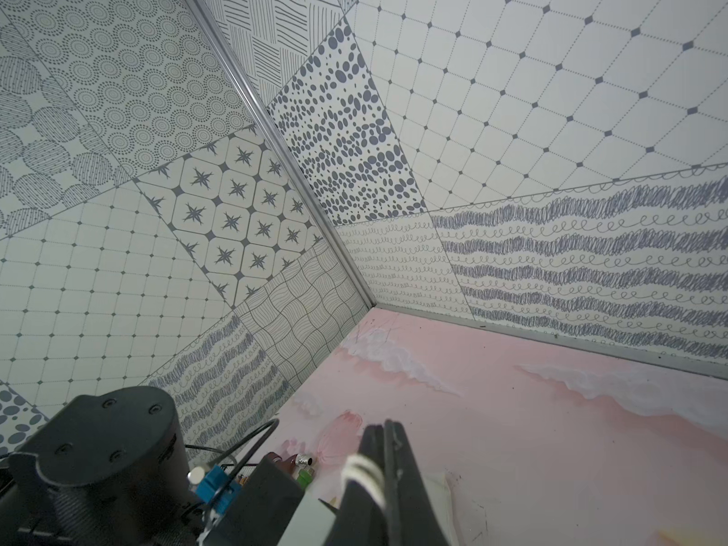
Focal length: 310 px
Quick one: depth of point (242, 78), in millimetres? Digits only.
766
Next, the distance between point (242, 78) and point (280, 438). [millimetres] Digits only.
813
Which object lies further away from the lens, point (294, 219) or point (504, 327)?
point (294, 219)
point (280, 438) vs point (598, 336), which is further away
point (280, 438)
Work out how far point (504, 327) is from point (404, 417). [millimetres] Digits only.
273
How far is point (294, 219) to point (93, 115), in millimetres? Digits only.
448
What's the range from the camera to point (404, 417), in millimetres? Digits only.
585
